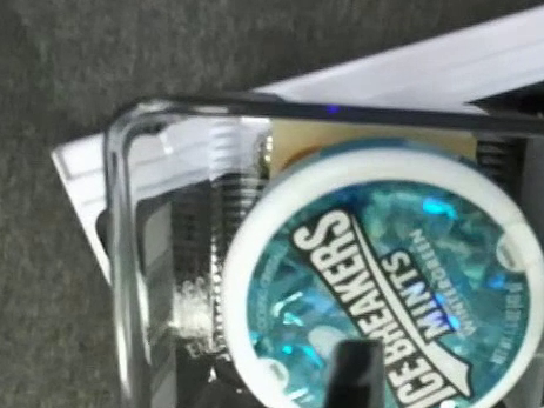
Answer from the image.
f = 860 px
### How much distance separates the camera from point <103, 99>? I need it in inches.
11 in

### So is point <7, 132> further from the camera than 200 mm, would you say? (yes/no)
yes

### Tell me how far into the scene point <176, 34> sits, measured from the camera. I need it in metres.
0.26 m

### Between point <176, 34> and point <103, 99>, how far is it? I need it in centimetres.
3 cm

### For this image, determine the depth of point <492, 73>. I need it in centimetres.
25 cm

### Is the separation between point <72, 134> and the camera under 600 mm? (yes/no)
yes

